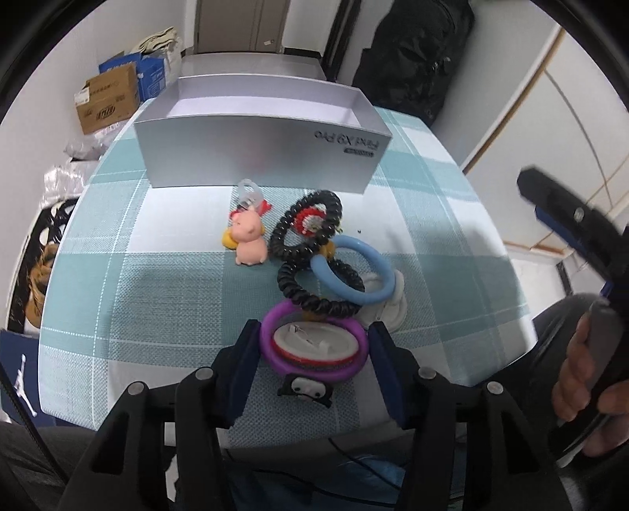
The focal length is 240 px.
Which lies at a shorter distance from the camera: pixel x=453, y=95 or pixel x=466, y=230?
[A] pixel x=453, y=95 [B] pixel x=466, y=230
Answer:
B
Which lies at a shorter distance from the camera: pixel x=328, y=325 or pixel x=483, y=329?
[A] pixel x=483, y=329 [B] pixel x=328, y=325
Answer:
B
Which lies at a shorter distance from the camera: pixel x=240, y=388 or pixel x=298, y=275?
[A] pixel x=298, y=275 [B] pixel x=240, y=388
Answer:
B
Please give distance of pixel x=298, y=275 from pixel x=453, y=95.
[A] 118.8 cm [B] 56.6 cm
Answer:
B
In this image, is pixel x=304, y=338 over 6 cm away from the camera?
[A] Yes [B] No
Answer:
A
